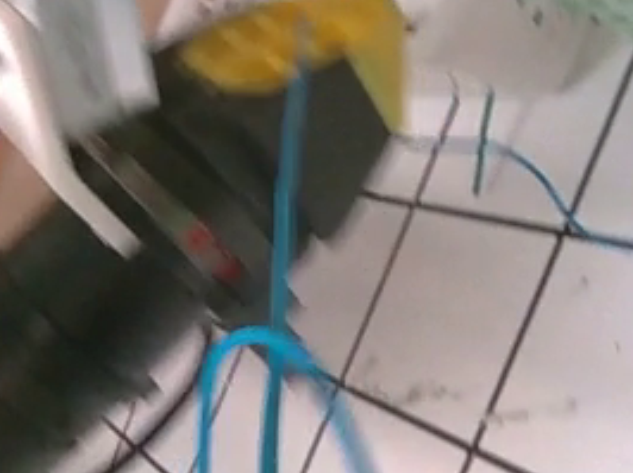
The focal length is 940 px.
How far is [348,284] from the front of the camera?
510mm

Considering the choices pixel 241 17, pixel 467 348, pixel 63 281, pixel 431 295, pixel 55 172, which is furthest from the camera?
pixel 431 295

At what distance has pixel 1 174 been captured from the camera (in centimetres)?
75.3

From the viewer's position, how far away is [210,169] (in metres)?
0.238

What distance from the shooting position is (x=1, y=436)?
23.2 centimetres

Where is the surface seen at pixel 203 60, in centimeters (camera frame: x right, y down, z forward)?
(-3.1, -4.7, 25.8)

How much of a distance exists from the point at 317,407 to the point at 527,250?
141 millimetres

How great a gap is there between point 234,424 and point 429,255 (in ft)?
0.526

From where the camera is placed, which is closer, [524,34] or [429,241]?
[524,34]

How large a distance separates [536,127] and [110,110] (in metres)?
0.278

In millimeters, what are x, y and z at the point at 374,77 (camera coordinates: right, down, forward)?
(15, -42, 259)

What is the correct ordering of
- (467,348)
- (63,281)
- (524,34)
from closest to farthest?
(63,281)
(524,34)
(467,348)

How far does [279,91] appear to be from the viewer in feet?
0.792

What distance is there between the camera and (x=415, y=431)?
43.2 centimetres

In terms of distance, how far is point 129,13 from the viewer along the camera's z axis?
0.664ft

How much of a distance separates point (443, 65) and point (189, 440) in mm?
304

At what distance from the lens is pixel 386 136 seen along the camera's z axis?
27.0cm

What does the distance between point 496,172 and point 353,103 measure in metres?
0.213

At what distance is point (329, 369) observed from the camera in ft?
1.620

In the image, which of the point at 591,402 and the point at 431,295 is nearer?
the point at 591,402

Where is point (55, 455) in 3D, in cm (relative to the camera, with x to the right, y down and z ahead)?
(-7.1, 5.9, 24.6)

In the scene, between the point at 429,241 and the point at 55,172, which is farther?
the point at 429,241

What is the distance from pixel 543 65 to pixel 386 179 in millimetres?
123
